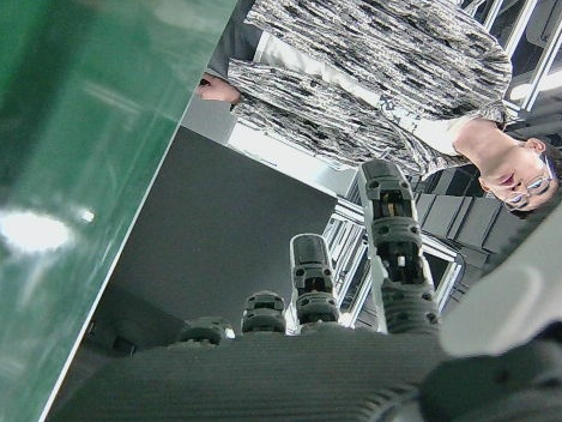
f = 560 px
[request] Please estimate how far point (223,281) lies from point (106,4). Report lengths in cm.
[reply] 56.2
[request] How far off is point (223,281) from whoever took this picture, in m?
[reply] 0.659
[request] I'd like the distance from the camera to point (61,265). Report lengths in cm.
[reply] 16.8
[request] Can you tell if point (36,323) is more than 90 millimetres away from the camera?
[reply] yes
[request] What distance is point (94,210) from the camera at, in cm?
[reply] 17.1
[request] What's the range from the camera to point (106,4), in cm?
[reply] 11.2
